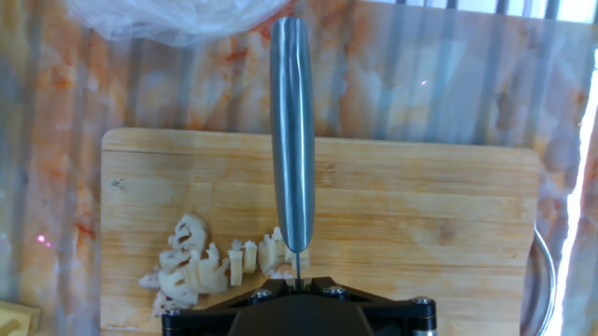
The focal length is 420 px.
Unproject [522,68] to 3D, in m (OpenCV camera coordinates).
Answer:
(0.176, -0.084, 0.338)

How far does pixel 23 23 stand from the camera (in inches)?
12.96

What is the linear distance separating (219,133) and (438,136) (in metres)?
0.17

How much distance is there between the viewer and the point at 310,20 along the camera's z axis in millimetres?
333

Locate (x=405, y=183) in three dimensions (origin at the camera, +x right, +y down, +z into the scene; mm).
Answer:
(80, 7, 328)

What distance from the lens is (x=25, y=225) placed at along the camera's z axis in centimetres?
34.2

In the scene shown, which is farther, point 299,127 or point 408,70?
point 408,70

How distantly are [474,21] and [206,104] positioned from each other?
0.729 ft

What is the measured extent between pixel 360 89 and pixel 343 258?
0.14 metres

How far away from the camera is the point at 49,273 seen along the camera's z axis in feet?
1.13

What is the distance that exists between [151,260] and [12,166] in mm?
137

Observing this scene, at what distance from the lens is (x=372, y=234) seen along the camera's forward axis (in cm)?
33.1

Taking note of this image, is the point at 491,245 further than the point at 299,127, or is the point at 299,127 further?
the point at 491,245

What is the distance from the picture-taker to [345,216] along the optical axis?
32.9cm

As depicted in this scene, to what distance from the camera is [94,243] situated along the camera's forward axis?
34.4cm

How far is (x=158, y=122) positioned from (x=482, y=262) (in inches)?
11.03

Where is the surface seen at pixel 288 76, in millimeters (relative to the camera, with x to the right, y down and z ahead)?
(-5, -36, 153)

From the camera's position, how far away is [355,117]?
0.34 m

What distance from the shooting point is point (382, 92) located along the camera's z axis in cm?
33.8

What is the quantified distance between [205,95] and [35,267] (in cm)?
19.8
